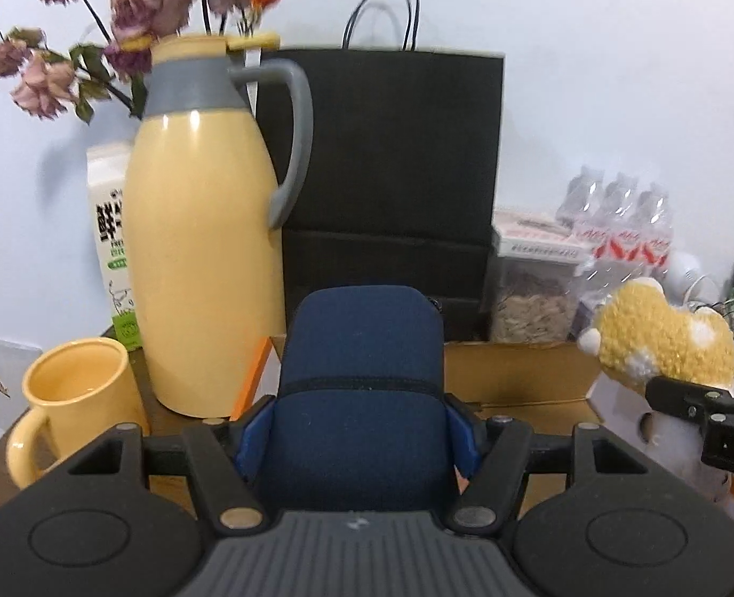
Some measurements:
Prompt: whats closer to the camera pixel column 254, row 130 or pixel column 50, row 307
Response: Pretty sure it's pixel column 254, row 130.

Prompt: What depth would a depth sensor at the camera report for pixel column 44, row 133?
Response: It's 46.3 cm away.

Prompt: How much distance separates the camera from pixel column 504, row 23?
Response: I'd estimate 40.3 cm.

